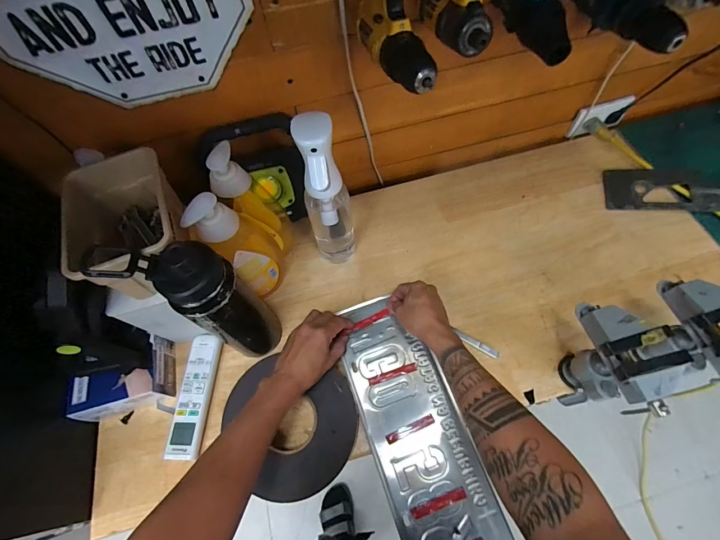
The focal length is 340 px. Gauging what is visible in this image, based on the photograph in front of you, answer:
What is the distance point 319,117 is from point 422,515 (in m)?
0.521

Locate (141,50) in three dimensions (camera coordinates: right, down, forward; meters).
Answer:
(-0.274, -0.276, 0.429)

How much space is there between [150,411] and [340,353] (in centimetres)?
31.7

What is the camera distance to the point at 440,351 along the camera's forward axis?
0.409 m

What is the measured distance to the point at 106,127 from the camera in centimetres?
48.8

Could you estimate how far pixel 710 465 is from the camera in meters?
1.145

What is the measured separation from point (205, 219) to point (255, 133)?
22.3cm

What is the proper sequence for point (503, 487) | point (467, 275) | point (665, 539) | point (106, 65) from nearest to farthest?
1. point (503, 487)
2. point (106, 65)
3. point (467, 275)
4. point (665, 539)

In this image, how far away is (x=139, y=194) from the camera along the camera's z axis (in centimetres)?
46.4

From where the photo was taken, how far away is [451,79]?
0.587 meters

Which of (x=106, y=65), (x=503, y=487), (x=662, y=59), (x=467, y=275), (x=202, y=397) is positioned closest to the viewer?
(x=503, y=487)

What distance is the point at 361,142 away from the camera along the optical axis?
2.106 feet

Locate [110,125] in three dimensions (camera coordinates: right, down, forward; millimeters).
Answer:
(-355, -206, 488)

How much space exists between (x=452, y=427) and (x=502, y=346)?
14.9 cm

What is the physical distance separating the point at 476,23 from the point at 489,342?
430 millimetres

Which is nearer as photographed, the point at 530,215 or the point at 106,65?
the point at 106,65

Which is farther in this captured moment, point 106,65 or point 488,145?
point 488,145

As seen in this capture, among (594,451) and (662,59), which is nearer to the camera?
(662,59)

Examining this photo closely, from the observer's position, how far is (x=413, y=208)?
0.675 metres

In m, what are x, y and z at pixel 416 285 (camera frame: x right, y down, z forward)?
(0.078, 0.021, 0.476)

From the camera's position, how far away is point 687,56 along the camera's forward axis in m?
0.661

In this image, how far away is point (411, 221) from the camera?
660 millimetres

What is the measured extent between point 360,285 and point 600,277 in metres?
0.409
